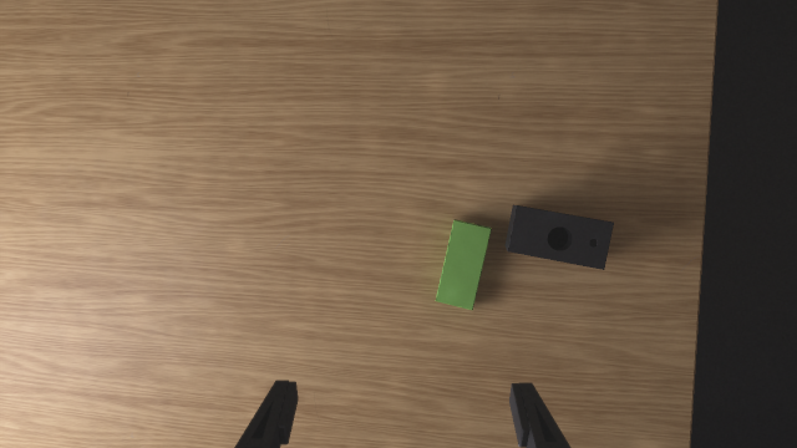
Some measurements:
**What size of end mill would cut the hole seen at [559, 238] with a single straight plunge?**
2 centimeters

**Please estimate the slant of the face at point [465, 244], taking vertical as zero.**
90°

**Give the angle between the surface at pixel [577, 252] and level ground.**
1°

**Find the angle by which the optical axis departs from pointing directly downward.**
10°

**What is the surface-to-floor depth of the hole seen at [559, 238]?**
2 centimeters

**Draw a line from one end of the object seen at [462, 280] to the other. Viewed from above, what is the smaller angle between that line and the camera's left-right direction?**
77°

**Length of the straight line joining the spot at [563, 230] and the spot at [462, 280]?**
10 centimeters

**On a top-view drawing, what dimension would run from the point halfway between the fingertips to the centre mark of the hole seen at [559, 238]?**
9 centimeters

